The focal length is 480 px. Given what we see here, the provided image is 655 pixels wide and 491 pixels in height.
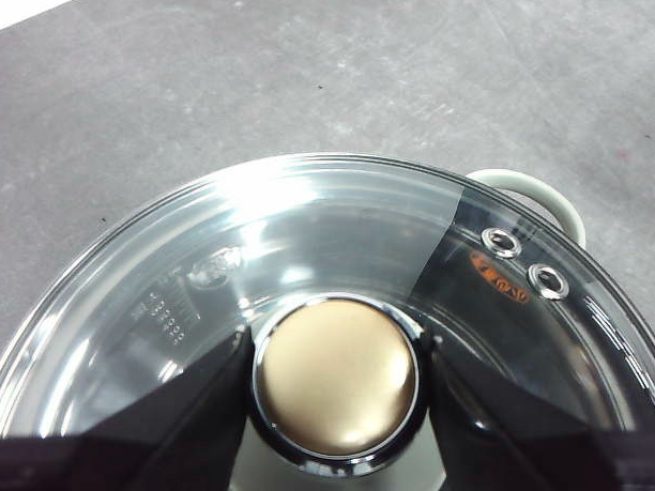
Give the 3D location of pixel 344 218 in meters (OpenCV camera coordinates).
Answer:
(0.008, -0.013, 0.240)

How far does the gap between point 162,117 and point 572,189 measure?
360mm

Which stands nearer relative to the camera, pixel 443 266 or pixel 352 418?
pixel 352 418

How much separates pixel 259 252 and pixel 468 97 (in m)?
0.312

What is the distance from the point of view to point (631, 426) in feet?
0.577

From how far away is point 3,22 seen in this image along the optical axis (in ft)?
1.635

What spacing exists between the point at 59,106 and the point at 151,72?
3.46 inches

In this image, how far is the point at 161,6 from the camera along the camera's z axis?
1.733 feet

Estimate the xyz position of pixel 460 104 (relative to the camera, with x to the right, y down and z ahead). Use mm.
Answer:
(125, -133, 454)

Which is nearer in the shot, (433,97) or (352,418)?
(352,418)

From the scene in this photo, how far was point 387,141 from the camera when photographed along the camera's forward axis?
0.428m

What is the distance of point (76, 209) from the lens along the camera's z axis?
0.385 metres

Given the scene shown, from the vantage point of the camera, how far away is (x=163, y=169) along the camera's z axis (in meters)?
0.407

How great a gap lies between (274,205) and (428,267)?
0.082 m

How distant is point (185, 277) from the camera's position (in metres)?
0.222

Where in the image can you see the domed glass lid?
(340, 236)

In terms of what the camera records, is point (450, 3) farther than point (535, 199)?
Yes

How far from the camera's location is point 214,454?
105 mm
